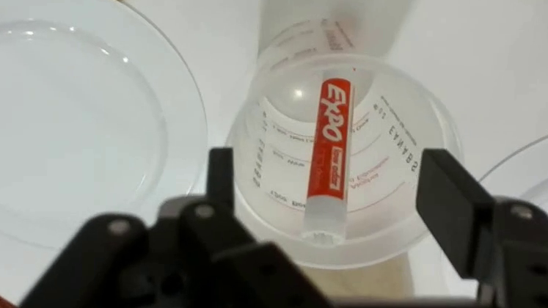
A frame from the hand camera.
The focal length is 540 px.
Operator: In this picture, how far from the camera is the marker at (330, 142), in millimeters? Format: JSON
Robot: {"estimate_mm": 242}
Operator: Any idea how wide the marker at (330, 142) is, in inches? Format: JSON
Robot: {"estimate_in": 0.6}
